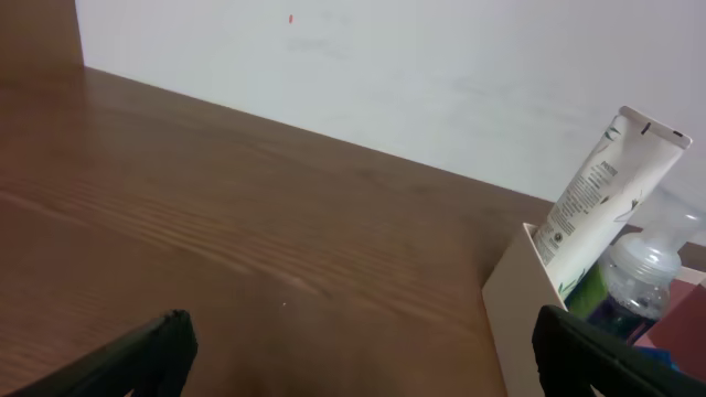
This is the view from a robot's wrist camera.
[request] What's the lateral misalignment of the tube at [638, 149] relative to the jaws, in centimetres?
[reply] 19.9 to the right
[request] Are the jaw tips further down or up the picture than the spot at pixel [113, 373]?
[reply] up
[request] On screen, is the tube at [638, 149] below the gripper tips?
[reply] no
